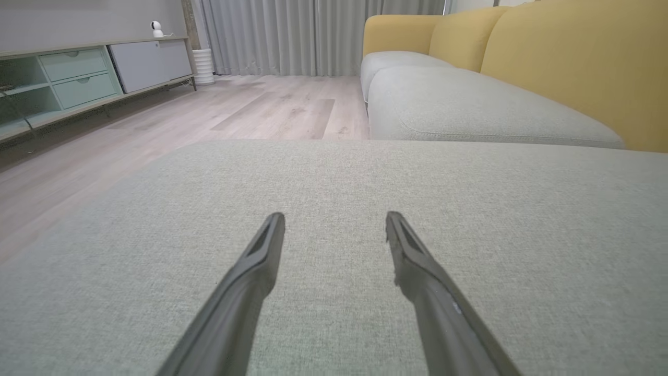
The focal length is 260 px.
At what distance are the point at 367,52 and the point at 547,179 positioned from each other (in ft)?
8.870

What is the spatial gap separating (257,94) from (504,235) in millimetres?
2596

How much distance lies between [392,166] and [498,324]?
0.203 meters

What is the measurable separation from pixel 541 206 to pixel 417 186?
0.117 meters

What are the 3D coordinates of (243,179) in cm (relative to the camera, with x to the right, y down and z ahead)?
(-10.6, -2.4, 29.9)

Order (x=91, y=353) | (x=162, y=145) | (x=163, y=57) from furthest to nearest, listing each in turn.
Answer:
(x=163, y=57)
(x=162, y=145)
(x=91, y=353)

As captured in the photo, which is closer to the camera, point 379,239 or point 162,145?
point 379,239

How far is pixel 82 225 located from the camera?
247 millimetres

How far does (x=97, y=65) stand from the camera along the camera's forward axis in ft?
5.006

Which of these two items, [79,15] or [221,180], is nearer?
[221,180]

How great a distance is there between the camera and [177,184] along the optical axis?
11.86 inches

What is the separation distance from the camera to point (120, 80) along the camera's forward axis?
1698mm

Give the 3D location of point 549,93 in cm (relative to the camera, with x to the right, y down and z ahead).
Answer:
(76.7, -37.8, 87.5)

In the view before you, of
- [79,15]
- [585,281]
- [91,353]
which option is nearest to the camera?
[91,353]

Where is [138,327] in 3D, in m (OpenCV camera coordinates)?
(-0.124, 0.082, 0.156)

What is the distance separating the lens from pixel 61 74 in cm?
133.6

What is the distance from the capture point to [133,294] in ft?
0.574

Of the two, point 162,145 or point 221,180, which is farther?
point 162,145

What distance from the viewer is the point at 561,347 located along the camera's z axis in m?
0.140

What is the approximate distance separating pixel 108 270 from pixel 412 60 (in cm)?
186.0

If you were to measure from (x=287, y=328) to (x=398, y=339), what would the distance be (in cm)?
6.7

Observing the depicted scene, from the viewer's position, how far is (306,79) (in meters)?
3.145

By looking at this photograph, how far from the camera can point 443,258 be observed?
0.629 ft
